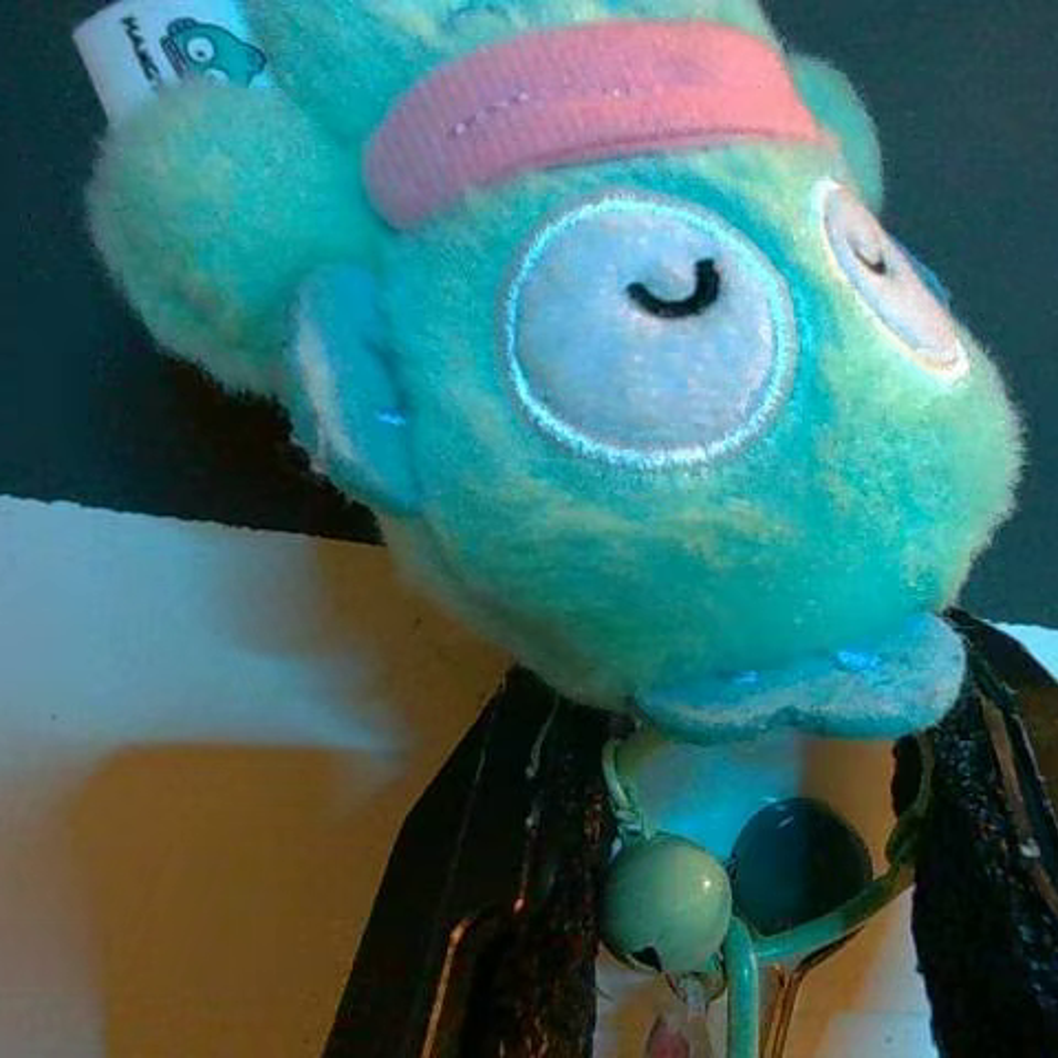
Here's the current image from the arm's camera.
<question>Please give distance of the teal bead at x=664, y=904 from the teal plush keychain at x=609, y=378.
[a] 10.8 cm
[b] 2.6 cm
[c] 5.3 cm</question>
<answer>[c]</answer>
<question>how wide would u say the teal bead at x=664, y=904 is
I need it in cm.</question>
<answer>1.3 cm</answer>
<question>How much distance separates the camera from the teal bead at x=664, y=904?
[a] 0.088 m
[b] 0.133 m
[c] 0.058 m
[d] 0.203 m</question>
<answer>[a]</answer>
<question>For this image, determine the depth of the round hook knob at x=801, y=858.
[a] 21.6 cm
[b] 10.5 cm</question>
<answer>[b]</answer>
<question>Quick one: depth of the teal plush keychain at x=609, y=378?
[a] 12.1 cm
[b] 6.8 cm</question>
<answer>[b]</answer>
